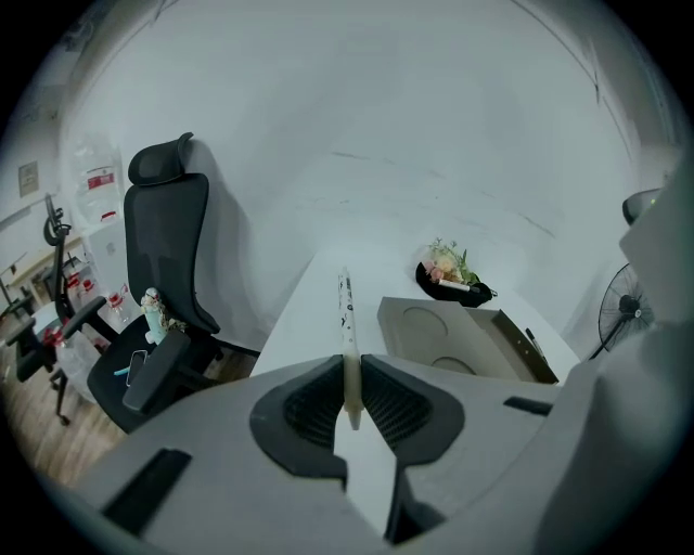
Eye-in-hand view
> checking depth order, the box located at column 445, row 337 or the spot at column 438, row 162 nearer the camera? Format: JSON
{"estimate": "box located at column 445, row 337"}
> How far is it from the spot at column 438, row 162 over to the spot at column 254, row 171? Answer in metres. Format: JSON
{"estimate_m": 0.563}
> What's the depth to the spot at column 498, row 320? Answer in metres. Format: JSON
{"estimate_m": 0.342}
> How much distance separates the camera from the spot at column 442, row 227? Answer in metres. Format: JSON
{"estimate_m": 0.483}
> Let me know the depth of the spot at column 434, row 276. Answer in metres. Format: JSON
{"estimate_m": 0.445}
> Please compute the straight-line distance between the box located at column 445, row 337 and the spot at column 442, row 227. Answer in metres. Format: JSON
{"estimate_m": 0.394}
